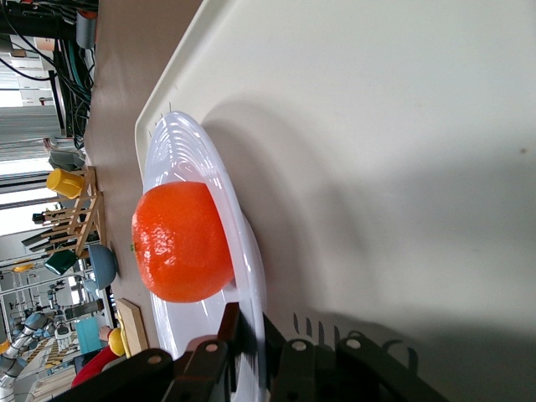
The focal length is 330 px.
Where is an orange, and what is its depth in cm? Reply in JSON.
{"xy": [182, 257], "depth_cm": 17.0}
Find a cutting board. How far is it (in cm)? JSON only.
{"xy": [131, 314], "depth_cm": 71.5}
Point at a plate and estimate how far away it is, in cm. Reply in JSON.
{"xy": [181, 154], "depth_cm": 21.1}
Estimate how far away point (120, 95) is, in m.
0.477
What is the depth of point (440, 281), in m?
0.105
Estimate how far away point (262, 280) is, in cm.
18.2
